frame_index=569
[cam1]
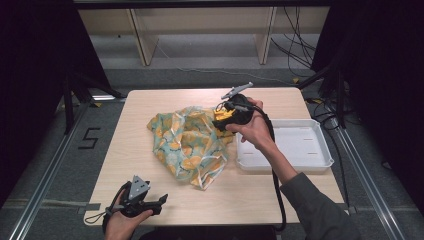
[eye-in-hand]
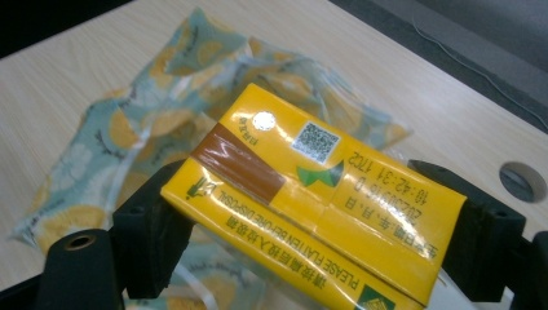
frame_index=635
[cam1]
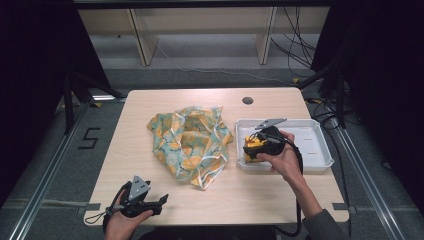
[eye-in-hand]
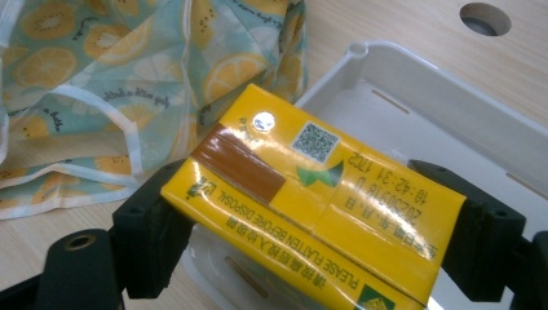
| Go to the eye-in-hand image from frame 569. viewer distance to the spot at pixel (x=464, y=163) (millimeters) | 315 |
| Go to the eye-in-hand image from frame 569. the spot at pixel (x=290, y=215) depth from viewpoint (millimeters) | 68 |
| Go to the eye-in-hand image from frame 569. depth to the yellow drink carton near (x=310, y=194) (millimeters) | 70 |
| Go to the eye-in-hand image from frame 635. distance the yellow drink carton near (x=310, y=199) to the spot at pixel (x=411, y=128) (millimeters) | 185 |
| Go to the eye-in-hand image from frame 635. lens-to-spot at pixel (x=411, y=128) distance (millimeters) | 221 |
